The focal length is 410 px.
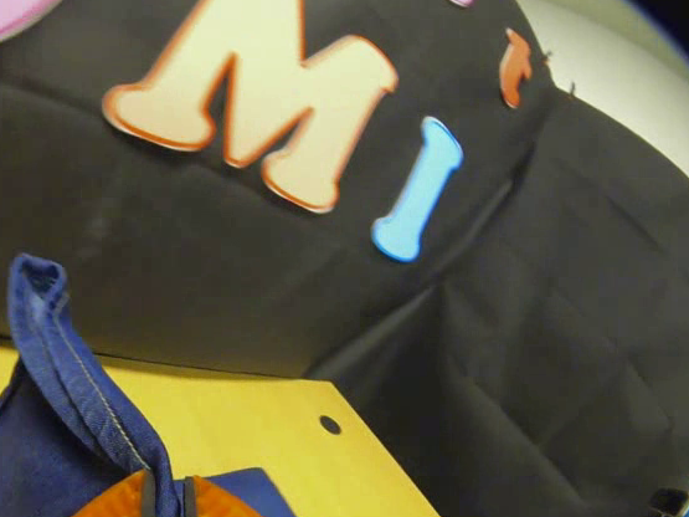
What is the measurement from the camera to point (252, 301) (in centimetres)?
54.9

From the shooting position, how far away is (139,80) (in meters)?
0.29

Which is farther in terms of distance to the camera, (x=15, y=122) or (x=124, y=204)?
(x=124, y=204)

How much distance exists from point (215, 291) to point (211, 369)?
0.614 feet

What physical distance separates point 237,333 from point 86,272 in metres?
0.27

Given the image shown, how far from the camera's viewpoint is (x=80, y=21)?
0.22 meters

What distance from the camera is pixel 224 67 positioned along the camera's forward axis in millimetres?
339

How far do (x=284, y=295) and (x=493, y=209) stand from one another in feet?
2.16

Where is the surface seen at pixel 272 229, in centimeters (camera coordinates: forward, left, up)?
(50.2, 9.1, 4.2)

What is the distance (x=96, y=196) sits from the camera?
0.31 m

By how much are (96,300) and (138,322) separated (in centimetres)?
7.5

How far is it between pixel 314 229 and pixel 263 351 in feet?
0.82

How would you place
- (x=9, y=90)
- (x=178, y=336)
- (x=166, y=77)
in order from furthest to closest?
(x=178, y=336)
(x=166, y=77)
(x=9, y=90)

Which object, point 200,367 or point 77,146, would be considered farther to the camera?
point 200,367

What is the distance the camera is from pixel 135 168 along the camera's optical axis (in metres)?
0.33

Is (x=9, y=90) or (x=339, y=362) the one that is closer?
(x=9, y=90)

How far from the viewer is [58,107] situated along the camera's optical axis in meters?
0.25

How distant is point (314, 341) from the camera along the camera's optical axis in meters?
0.73

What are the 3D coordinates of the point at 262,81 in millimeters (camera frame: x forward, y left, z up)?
(378, 66, 212)

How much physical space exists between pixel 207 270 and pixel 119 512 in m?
0.41

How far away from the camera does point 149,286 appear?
0.41 meters

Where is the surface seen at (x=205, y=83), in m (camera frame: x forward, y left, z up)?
(0.334, 0.113, 0.194)

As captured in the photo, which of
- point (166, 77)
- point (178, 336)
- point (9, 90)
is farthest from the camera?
point (178, 336)
